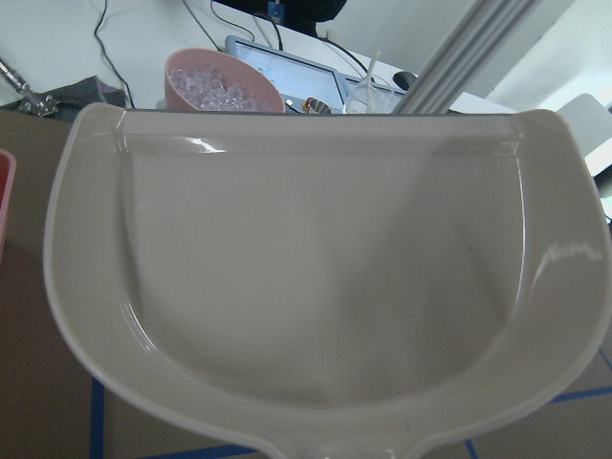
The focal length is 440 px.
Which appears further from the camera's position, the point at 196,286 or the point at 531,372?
the point at 196,286

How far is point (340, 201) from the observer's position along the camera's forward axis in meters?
0.248

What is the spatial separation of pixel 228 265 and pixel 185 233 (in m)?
0.028

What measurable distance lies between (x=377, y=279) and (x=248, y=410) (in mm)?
94

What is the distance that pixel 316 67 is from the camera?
1.052 metres

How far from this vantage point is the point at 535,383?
0.601 ft

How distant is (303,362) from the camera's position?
215 mm

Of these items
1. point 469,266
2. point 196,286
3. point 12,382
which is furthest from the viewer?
point 12,382

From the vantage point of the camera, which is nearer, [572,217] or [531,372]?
[531,372]

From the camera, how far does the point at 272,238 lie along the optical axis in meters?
0.236

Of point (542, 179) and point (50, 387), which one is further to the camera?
point (50, 387)

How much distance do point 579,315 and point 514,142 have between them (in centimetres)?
10.9

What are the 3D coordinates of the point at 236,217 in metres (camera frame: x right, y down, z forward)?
(-0.037, -0.008, 0.238)

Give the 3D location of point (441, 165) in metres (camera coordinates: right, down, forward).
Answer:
(0.078, -0.039, 0.259)

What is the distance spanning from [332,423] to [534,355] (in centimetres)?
9.7

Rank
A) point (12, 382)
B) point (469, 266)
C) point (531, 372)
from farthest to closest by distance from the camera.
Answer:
1. point (12, 382)
2. point (469, 266)
3. point (531, 372)

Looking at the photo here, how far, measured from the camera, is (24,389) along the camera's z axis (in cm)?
36.1

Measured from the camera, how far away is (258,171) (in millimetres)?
247

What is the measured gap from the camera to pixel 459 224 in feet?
0.822

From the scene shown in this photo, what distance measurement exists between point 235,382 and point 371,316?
0.247 feet

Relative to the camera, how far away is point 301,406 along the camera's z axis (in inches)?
7.88

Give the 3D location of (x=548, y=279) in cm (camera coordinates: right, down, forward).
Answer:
(12.4, 2.4, 22.8)

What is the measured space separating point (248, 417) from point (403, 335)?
0.089 meters
